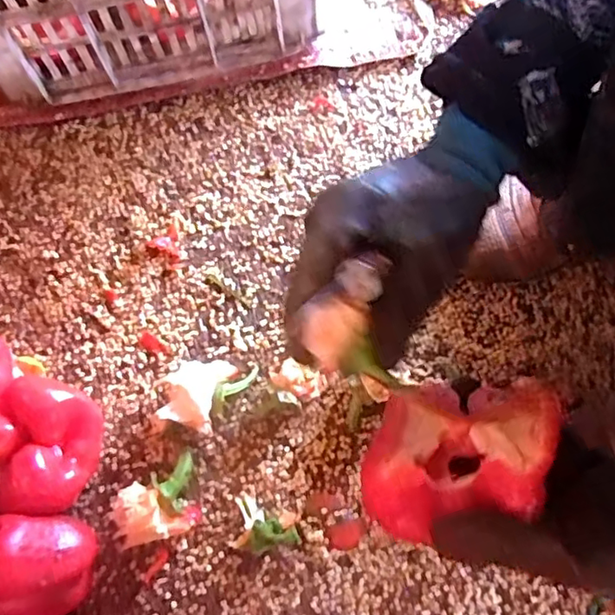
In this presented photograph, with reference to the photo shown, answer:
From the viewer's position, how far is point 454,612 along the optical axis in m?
0.43

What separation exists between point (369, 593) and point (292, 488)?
3.65 inches

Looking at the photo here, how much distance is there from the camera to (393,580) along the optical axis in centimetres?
43.3

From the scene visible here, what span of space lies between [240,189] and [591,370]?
0.34m

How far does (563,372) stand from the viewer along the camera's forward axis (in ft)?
1.58

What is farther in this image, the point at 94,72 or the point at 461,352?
the point at 94,72

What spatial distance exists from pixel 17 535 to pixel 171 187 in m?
0.32

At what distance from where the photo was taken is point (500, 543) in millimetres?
274

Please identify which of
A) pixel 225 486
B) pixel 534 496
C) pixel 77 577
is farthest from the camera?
pixel 225 486

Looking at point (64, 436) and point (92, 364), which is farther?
point (92, 364)

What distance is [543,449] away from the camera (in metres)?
0.29

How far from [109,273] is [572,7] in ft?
1.33

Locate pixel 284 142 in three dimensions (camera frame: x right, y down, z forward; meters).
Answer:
(-0.022, -0.160, 0.569)

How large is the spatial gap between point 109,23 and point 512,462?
479mm

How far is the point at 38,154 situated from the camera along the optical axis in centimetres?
57.6

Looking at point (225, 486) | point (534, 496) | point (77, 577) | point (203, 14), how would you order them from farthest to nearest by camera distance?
1. point (203, 14)
2. point (225, 486)
3. point (77, 577)
4. point (534, 496)

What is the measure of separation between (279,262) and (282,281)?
18mm

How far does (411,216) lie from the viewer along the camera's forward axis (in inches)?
11.18

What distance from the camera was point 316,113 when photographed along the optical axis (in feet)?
1.89

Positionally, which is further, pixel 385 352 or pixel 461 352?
pixel 461 352

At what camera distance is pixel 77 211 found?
1.809ft

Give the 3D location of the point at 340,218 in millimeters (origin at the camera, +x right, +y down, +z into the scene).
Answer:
(16, -43, 282)

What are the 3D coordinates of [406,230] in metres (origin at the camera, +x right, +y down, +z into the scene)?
(0.048, -0.037, 0.284)
